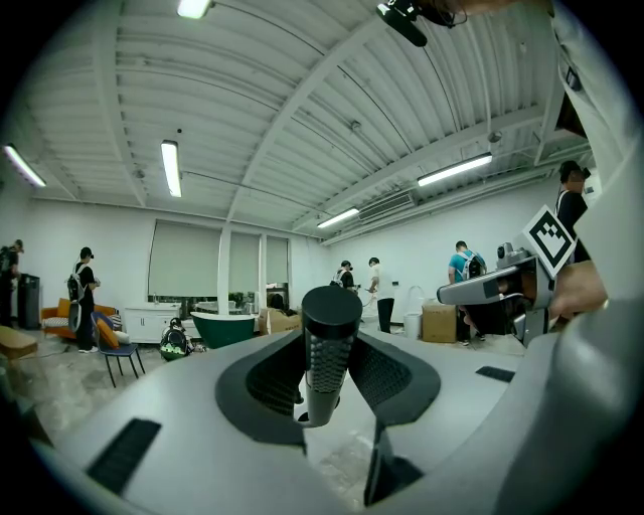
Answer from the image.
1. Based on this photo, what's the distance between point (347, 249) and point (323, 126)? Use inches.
Approximately 137.4 in.
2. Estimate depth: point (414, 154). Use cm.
Approximately 170.6 cm.
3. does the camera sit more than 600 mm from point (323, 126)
Yes.
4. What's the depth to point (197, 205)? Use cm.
Approximately 254.8 cm.
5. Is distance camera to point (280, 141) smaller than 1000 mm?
No.
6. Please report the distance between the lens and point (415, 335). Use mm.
Approximately 2270 mm.
